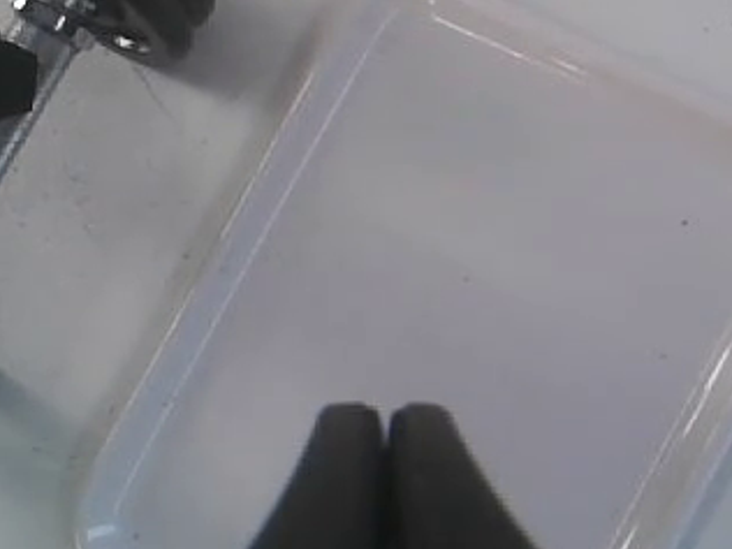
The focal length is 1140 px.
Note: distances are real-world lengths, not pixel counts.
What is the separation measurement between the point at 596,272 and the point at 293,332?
0.118m

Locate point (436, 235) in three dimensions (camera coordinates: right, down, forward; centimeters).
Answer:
(2.7, -1.5, 44.0)

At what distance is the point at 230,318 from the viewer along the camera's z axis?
44.9 cm

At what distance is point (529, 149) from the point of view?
43.9 centimetres

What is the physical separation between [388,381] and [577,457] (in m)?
0.075

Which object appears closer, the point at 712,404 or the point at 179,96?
the point at 712,404

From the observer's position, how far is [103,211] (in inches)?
18.44

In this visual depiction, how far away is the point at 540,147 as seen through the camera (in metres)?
0.439

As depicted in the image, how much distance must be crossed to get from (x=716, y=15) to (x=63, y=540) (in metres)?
0.322

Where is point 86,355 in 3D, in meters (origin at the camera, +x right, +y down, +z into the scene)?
(-0.112, 0.032, 0.458)

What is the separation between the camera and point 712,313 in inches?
16.34

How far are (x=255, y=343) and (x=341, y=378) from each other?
1.46 inches

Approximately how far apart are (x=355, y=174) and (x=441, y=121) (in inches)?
1.57

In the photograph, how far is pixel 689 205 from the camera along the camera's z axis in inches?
16.69

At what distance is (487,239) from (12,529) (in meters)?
0.217

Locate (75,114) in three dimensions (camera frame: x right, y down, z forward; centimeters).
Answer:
(-12.2, -6.7, 47.9)

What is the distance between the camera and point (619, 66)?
17.29 inches

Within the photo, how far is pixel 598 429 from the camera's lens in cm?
41.5

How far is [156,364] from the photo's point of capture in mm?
451
